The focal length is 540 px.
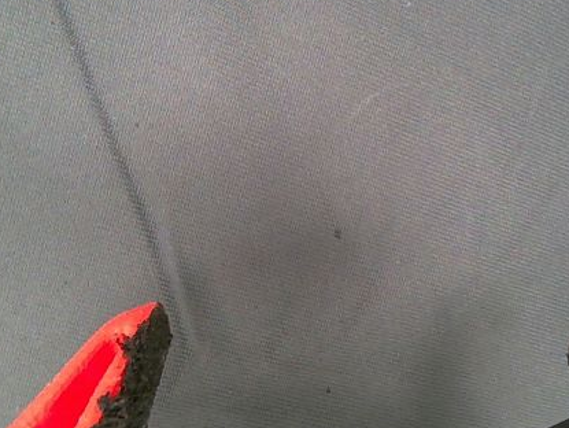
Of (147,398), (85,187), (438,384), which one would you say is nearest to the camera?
(147,398)

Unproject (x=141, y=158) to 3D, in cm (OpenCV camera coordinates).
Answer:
(-3.7, -1.4, 14.0)

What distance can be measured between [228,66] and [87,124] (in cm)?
3.9

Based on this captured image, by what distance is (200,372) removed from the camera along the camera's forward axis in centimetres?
14.9

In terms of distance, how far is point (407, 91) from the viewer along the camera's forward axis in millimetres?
148

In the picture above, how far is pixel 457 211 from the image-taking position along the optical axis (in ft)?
0.505

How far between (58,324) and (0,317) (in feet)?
0.046

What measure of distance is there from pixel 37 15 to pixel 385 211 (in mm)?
103

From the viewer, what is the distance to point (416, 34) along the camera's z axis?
0.479 feet

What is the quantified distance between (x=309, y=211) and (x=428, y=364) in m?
0.059

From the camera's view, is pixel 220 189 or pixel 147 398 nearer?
pixel 147 398

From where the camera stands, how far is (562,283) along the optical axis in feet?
0.528

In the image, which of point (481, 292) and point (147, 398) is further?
point (481, 292)

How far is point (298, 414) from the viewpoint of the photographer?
15.5 centimetres

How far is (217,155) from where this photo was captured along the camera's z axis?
0.143 m

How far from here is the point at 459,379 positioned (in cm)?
16.0

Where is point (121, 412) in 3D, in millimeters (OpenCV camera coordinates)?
(-23, 28, 78)

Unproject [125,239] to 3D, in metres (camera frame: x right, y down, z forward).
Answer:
(-0.041, 0.007, 0.142)

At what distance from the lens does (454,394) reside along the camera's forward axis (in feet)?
0.527

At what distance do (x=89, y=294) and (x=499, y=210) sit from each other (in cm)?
11.8

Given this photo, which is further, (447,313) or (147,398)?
(447,313)

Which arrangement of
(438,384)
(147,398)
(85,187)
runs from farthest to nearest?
1. (438,384)
2. (85,187)
3. (147,398)

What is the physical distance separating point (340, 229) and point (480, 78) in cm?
6.0
